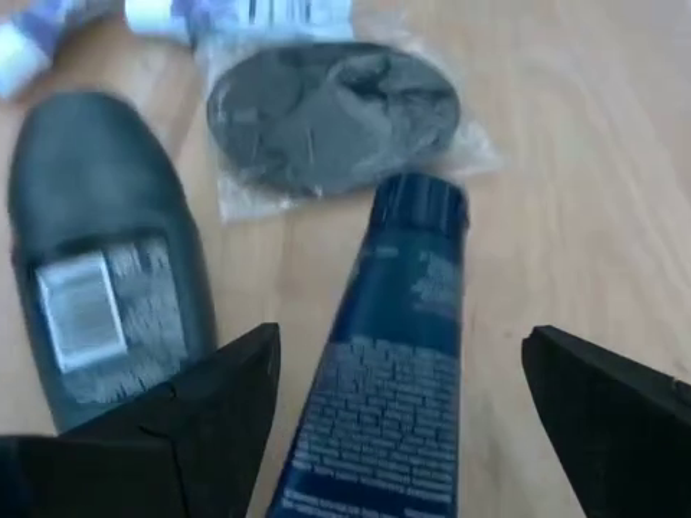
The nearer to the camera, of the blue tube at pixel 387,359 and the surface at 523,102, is the blue tube at pixel 387,359.
